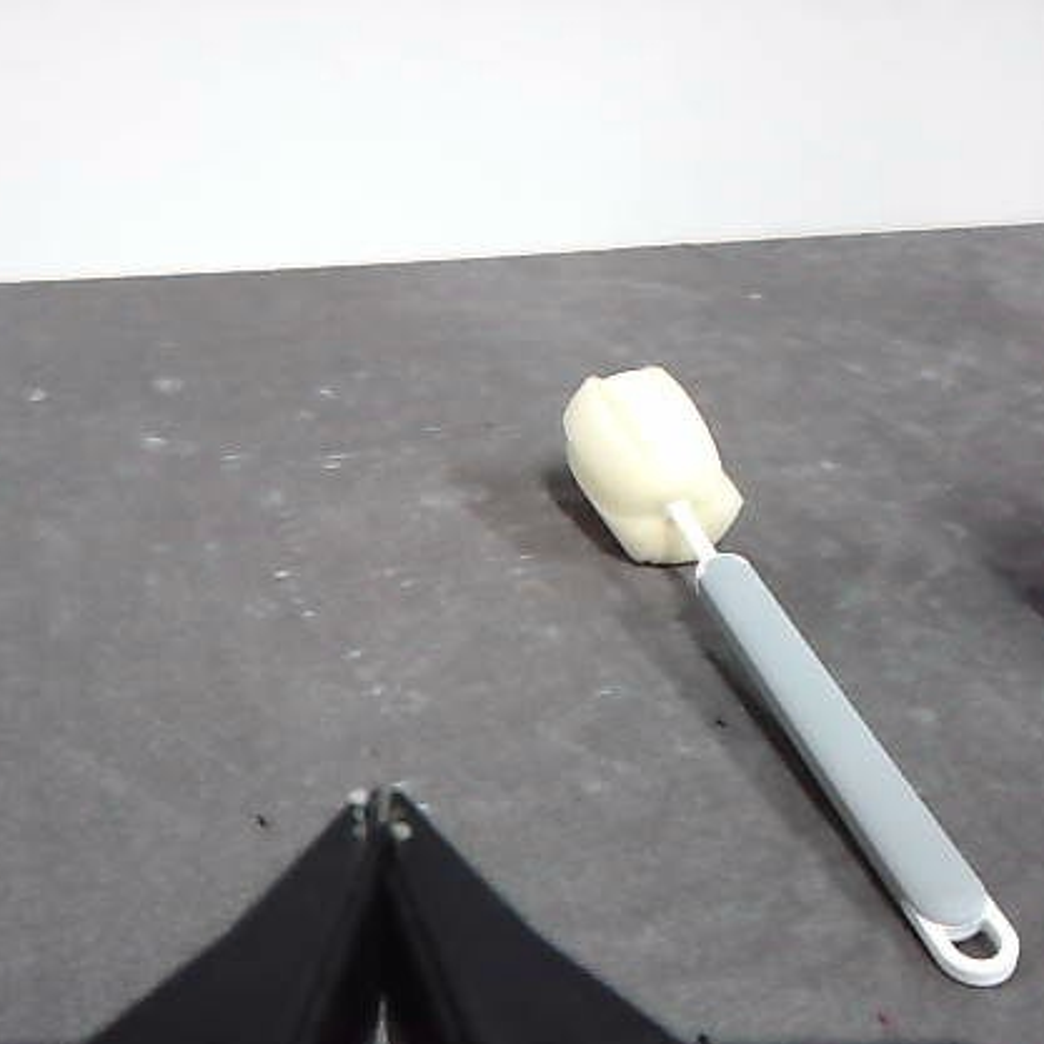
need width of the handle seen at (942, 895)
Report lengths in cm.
1.9 cm
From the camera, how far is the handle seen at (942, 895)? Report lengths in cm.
27.6 cm
